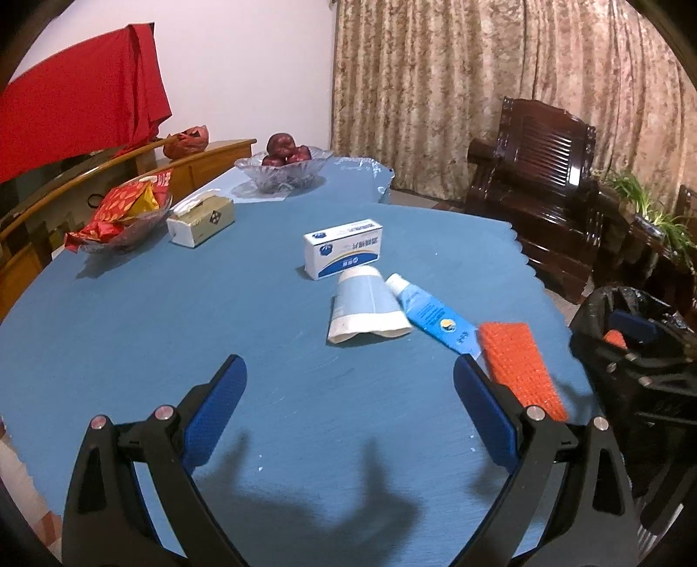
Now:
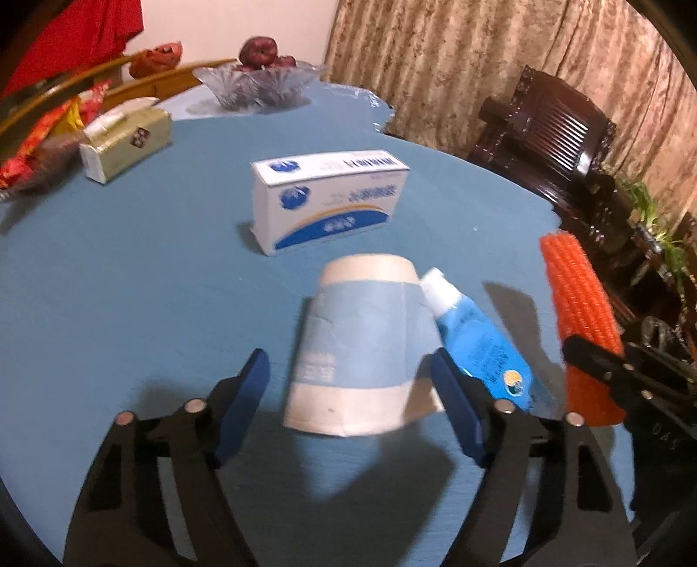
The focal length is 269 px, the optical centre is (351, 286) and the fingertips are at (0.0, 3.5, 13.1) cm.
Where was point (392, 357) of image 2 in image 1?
[367, 302]
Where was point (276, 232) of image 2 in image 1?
[318, 268]
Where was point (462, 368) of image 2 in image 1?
[413, 317]
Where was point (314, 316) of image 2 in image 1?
[336, 299]
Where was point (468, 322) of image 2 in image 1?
[416, 297]
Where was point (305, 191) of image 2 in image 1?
[331, 246]
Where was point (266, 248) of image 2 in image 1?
[314, 277]
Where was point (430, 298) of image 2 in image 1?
[392, 287]
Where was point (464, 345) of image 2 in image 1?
[414, 308]
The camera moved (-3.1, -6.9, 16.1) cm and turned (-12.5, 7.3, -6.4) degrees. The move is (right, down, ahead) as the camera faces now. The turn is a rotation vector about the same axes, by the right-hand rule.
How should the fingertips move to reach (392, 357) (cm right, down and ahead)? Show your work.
Match in image 1: (367, 302)
Lens distortion: small
With the camera's turn undone = (367, 302) rotated by (12.5, -7.3, 6.4) degrees = (334, 243)
Parallax in y = 243 - 357 = -114 px
Pixels from centre = 243 - 286 = -43 px
Depth = (focal length * move down - pixels from centre * move ahead) / parallax = (269 * (-6.9) - (-43) * 16.1) / (-114) = (-1856.1 - (-692.3)) / (-114) = -1163.8 / (-114) = 10.2 cm
Right of the camera = (x - centre x) * depth / focal length = (392 - 351) * 10.2 / 269 = 1.6 cm
Down from the camera = (y - centre y) * depth / focal length = (357 - 286) * 10.2 / 269 = 2.7 cm
Offset = (right, down, depth) - fingertips = (1.6, 2.7, 10.2) - (0.0, 3.5, 13.1) = (1.6, -0.8, -2.9) cm
Would the fingertips close on that exact spot? maybe
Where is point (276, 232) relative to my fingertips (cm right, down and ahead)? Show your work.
Match in image 1: (318, 268)
Lens distortion: too large to triangulate
Depth by eye ~ 15.6 cm
Right of the camera ~ -4.5 cm
Down from the camera ~ -3.2 cm
Offset = (right, down, depth) - fingertips = (-4.5, -3.2, 15.6) - (0.0, 3.5, 13.1) = (-4.5, -6.7, 2.5) cm
Would the fingertips close on that exact spot? no
